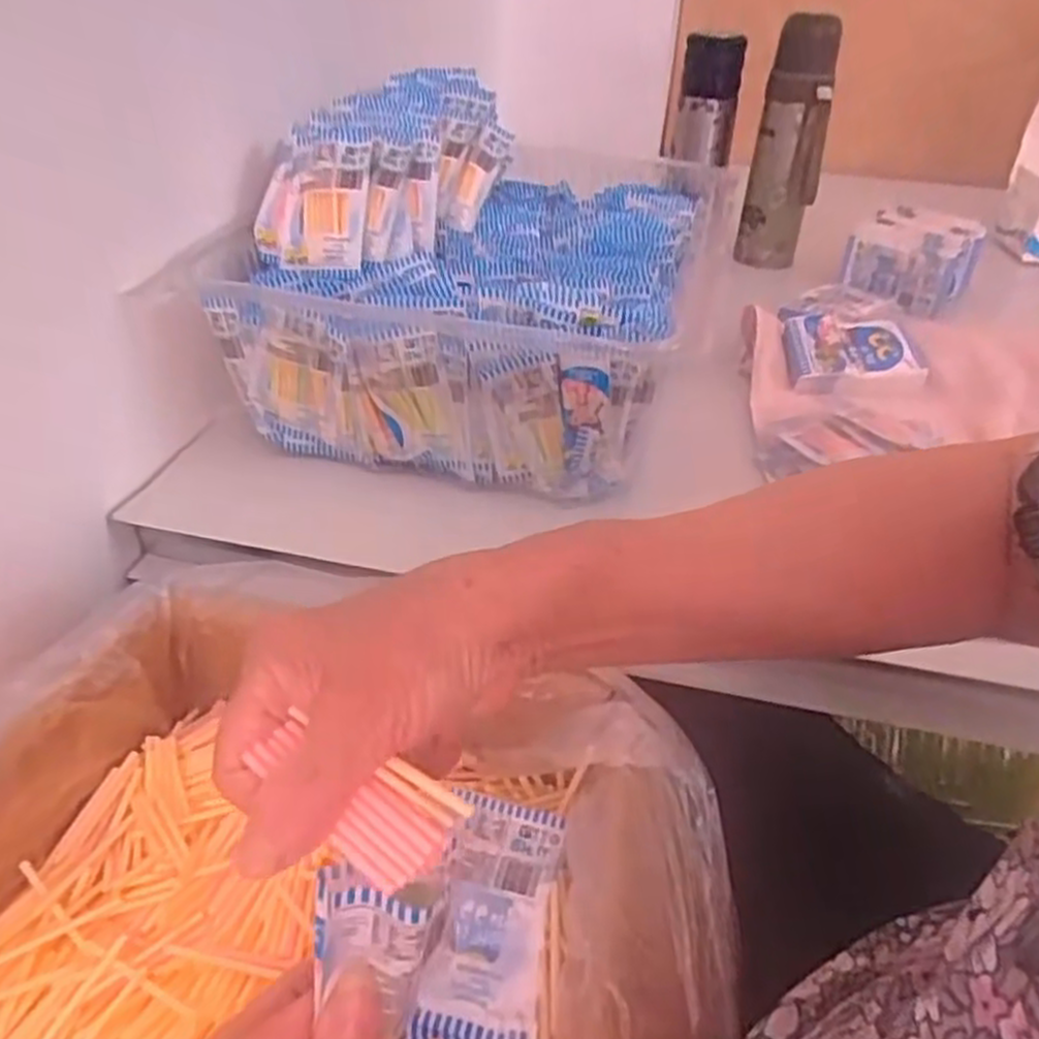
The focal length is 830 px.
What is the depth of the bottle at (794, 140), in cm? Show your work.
Opposite edges: (815, 13), (766, 268)
Physical size ≈ 28.3 cm
Size in pixels = sqrt((815 - 766)^2 + (268 - 13)^2) = 260 px
Depth = focal length * physical size / size in pixels = 830 * 28.3 / 260 = 90.3 cm
